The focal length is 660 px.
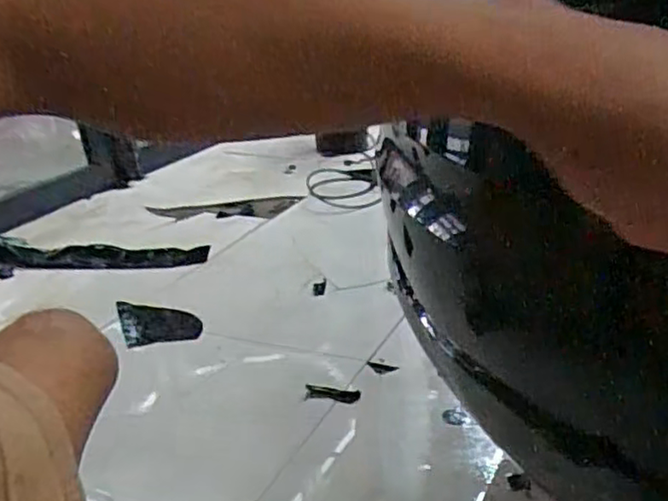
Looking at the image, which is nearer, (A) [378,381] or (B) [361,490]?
(B) [361,490]

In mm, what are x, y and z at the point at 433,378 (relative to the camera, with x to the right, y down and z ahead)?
(179, 230, 1156)

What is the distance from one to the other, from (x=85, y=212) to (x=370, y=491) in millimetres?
1485

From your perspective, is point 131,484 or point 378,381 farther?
point 378,381

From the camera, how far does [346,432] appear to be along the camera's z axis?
3.498 ft

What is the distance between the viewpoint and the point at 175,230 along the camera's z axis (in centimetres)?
192.2

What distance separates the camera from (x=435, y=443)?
102.0cm

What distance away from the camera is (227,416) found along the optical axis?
111.5 centimetres

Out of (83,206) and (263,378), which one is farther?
(83,206)

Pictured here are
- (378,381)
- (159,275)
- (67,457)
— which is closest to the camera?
(67,457)

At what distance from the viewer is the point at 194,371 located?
4.093 feet

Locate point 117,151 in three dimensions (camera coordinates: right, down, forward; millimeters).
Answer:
(-716, -329, 2376)

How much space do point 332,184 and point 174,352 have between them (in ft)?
3.256

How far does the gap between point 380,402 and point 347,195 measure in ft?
3.534

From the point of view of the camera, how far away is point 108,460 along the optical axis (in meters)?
1.031

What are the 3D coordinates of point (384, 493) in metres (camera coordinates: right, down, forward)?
(0.072, 0.349, 0.927)

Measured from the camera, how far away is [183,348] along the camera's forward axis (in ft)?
4.402

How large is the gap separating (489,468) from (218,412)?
461mm

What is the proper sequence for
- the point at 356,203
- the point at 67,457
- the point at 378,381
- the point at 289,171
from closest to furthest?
the point at 67,457 → the point at 378,381 → the point at 356,203 → the point at 289,171

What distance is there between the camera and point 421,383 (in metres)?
1.164

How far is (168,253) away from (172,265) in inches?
1.56

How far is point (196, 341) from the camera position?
1355 millimetres

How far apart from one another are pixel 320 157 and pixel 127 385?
4.723 feet
